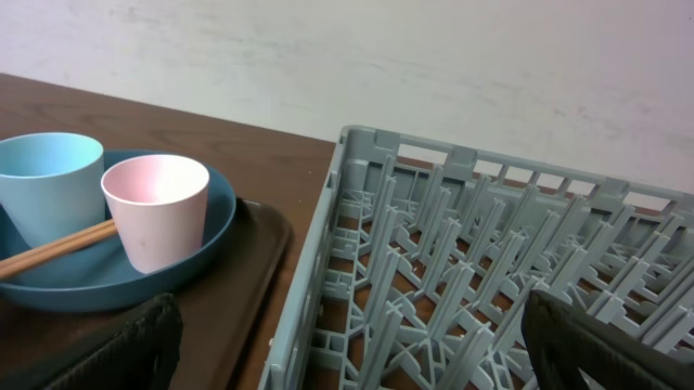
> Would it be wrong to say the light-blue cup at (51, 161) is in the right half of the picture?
yes
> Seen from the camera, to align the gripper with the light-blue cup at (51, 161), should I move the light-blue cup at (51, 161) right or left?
right
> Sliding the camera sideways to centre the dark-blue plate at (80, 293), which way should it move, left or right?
left
